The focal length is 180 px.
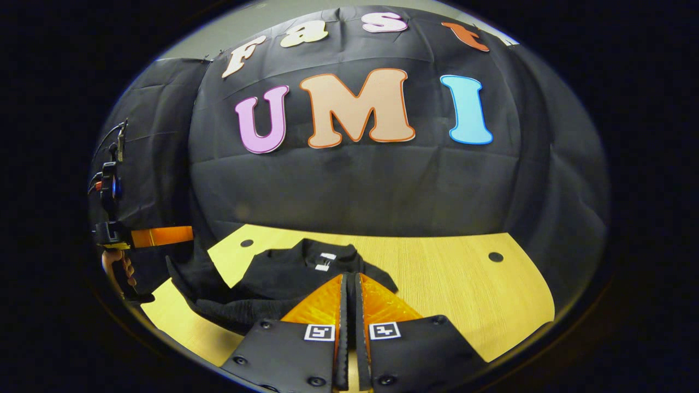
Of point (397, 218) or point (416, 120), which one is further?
point (397, 218)

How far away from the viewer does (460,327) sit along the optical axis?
0.20 m

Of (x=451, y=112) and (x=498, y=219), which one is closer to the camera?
(x=451, y=112)

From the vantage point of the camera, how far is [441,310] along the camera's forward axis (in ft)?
0.84

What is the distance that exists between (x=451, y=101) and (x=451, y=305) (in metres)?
0.63

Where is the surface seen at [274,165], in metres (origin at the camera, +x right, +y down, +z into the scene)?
(-0.260, -0.205, 0.608)

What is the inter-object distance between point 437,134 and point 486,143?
177 mm

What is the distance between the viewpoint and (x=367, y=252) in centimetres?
47.8

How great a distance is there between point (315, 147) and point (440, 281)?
0.56 metres

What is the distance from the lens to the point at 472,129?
0.40 metres

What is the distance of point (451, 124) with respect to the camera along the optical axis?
422 mm

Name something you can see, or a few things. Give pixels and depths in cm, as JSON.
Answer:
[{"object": "worktop", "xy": [464, 295], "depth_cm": 27.8}, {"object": "booth wall", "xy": [354, 186], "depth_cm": 57.0}, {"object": "garment", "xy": [283, 279], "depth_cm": 35.5}, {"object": "small label", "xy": [328, 256], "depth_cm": 44.5}]

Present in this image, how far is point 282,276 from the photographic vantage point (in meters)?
0.36

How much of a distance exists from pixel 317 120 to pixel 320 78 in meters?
0.18

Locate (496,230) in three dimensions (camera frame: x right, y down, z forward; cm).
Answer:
(56.0, 6.8, 49.0)

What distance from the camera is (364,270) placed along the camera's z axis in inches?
15.21

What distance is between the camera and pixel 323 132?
519 millimetres
